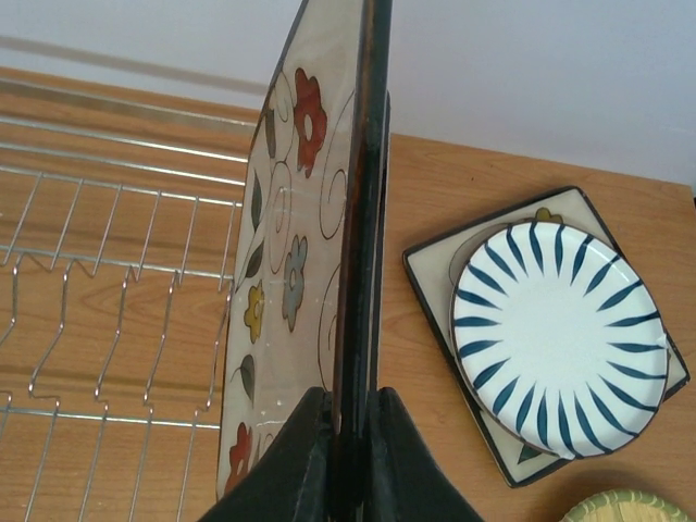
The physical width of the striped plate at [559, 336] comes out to 200 millimeters.
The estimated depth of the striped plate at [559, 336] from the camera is 373 millimeters.
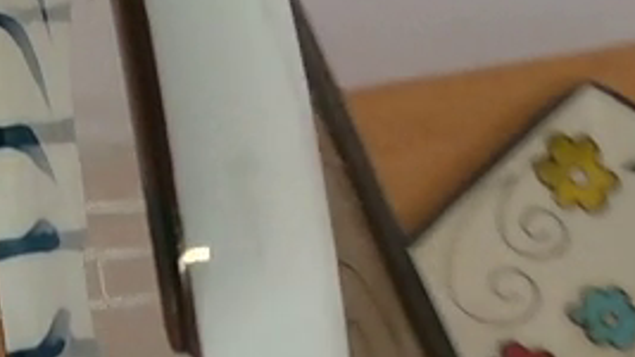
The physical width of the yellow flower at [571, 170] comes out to 46 millimeters.
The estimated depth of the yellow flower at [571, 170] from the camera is 499 millimeters.
